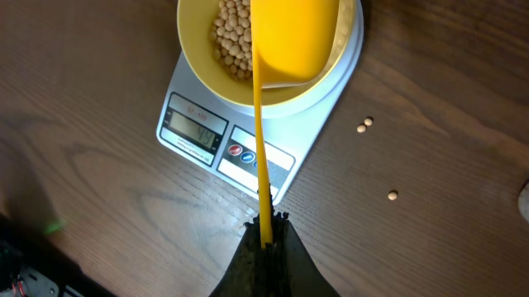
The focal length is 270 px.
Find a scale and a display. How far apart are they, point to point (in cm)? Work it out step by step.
Scale: at (207, 127), depth ≈ 26.8 cm
Display: at (183, 124), depth ≈ 27.6 cm
Difference in the image plane ≈ 2.7 cm
Depth difference = 27.6 - 26.8 = 0.8 cm
Distance = √(difference in the image plane² + depth difference²) = √(2.7² + 0.8²) = 2.8 cm
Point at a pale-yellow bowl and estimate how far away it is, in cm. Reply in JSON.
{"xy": [201, 52], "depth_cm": 20.2}
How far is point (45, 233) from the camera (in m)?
0.39
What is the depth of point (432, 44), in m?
0.22
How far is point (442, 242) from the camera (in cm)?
25.0
